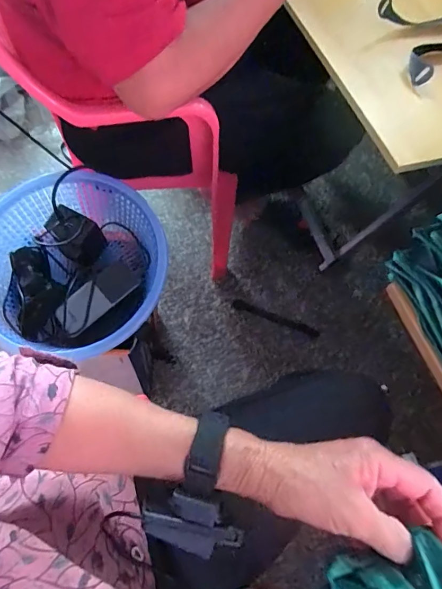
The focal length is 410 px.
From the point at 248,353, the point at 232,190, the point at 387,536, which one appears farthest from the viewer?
the point at 248,353

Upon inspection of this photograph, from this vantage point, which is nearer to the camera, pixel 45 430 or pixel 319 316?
pixel 45 430

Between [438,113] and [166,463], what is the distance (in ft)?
1.753

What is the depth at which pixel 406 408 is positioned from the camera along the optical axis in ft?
2.860

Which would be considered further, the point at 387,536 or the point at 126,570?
the point at 126,570

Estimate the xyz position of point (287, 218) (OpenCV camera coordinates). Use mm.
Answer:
(165, -201, 1088)

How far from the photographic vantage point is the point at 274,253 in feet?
3.471

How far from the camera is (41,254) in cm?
58.4

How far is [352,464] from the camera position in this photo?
0.319 metres

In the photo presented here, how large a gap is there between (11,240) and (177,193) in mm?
598

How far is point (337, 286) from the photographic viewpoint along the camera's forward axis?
104.5 cm

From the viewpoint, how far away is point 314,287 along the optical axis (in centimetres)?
103.4

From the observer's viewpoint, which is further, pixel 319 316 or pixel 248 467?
pixel 319 316

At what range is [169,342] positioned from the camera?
940 mm

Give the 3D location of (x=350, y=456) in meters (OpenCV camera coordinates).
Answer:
(0.090, 0.115, 0.323)

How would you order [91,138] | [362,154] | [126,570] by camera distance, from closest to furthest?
[126,570] → [91,138] → [362,154]

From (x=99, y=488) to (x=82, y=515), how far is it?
3.2cm

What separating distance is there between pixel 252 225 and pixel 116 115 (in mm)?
572

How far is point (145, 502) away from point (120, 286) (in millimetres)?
328

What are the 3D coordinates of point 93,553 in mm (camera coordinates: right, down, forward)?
(-114, 225, 365)

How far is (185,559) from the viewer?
49.1 centimetres

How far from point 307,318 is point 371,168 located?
0.507 meters

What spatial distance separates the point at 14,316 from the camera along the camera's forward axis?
0.574 metres
